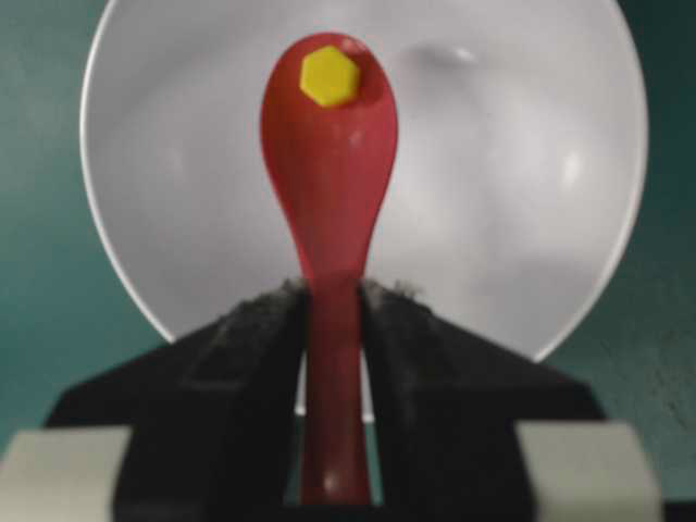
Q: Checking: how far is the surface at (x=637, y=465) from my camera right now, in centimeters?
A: approximately 7.4 cm
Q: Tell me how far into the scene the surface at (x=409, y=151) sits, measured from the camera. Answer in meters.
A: approximately 0.248 m
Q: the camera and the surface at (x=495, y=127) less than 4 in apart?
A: no
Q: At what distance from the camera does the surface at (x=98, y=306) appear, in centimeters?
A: approximately 29.5 cm
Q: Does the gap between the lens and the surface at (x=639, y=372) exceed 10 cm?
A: yes
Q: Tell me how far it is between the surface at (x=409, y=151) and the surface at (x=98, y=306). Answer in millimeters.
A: approximately 146 mm
